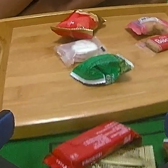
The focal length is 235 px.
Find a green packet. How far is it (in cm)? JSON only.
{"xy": [101, 72], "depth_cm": 26.2}
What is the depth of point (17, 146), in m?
0.208
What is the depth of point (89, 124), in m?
0.217
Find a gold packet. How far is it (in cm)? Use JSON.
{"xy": [130, 161], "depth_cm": 18.3}
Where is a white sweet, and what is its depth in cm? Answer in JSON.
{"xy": [79, 52], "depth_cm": 29.8}
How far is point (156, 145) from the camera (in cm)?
20.7
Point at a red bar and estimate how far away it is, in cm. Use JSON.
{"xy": [92, 147], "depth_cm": 17.6}
